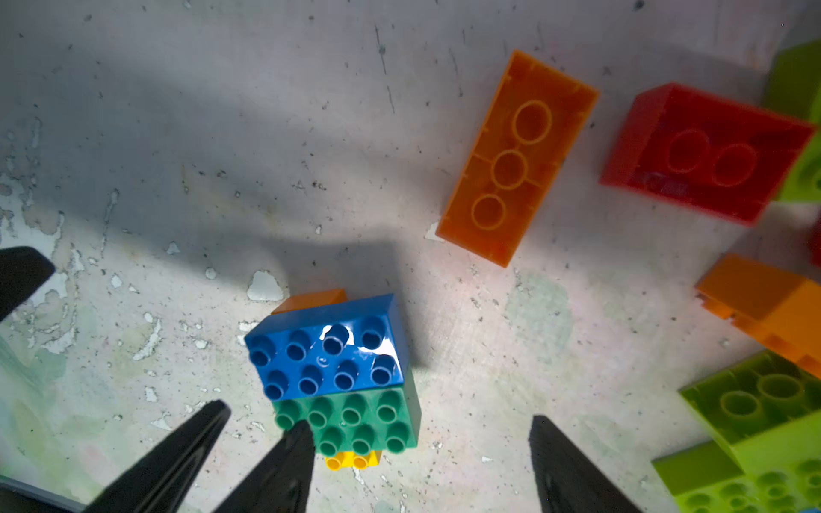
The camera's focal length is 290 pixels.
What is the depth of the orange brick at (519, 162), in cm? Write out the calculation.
Real size ~ 3.2 cm
Opposite edges: (476, 142), (554, 179)
Apparent size = sqrt((554 - 476)**2 + (179 - 142)**2) = 86 px
Depth = focal length * real size / apparent size = 290 * 3.2 / 86 = 10.8 cm
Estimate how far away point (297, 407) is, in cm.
13.0
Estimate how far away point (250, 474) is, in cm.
7.1
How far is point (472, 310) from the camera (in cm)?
15.1
